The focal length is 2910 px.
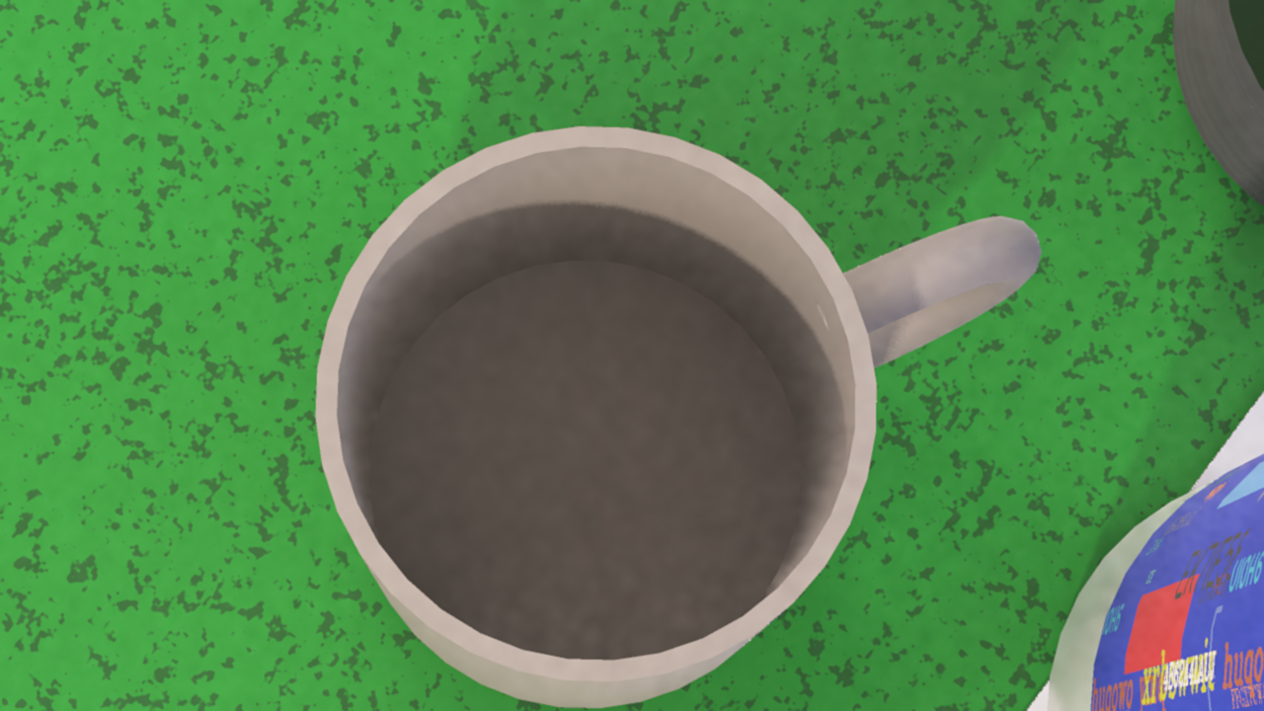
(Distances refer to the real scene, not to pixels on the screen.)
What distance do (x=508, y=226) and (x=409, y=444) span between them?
0.173 feet

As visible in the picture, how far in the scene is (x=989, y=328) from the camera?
50.9 cm

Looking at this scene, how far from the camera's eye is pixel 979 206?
51.2 centimetres

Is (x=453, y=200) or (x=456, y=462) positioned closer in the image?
(x=453, y=200)

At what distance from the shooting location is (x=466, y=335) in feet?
1.644

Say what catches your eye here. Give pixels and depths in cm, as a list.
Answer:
- mug (616, 404): 50.0 cm

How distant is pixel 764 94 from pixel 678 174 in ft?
0.293

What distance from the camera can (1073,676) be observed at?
1.558 feet

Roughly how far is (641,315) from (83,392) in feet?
0.318

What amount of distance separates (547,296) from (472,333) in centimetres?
1.4

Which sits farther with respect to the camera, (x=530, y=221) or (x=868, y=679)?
(x=868, y=679)

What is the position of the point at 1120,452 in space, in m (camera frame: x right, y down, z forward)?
(0.085, 0.017, 0.506)

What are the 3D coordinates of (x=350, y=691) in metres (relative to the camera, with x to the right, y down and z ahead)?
(-0.048, 0.057, 0.495)

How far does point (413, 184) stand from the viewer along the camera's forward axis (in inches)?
20.05

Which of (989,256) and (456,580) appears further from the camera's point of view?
(456,580)

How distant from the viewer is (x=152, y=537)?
1.633 ft

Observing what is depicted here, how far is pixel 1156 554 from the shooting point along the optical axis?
441 mm

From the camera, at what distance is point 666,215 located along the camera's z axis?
1.503 feet
